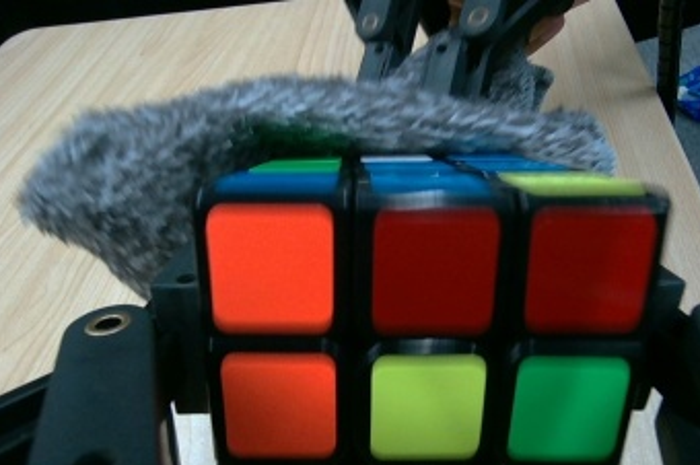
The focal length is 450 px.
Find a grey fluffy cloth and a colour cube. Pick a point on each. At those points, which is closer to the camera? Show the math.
Grey fluffy cloth: at (114, 182), depth ≈ 9.9 cm
Colour cube: at (429, 284), depth ≈ 6.2 cm
Comparison: 6.2 < 9.9
Answer: colour cube
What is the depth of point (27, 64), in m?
0.438
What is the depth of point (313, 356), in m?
0.066
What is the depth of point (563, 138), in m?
0.100
